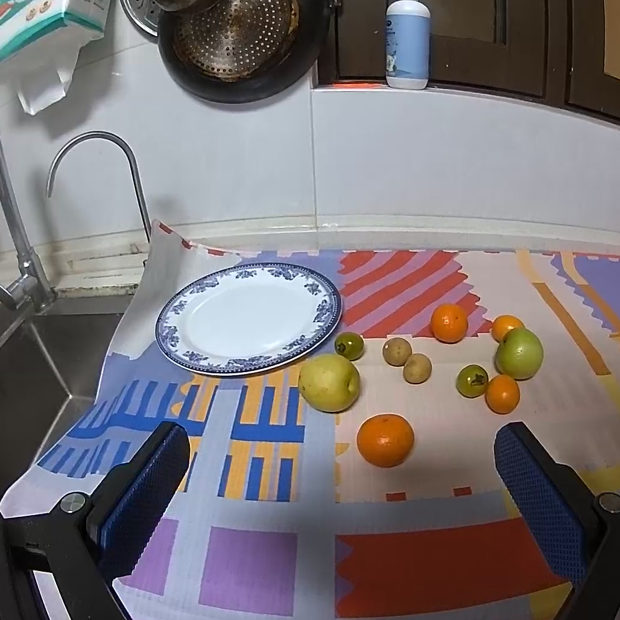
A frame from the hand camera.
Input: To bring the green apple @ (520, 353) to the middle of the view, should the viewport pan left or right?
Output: right
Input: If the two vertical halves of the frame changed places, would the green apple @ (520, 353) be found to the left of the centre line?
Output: yes
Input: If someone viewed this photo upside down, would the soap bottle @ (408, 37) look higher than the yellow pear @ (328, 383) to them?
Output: no
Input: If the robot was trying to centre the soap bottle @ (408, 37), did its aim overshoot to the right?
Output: no
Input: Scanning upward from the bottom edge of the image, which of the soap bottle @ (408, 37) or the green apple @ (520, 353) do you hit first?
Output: the green apple
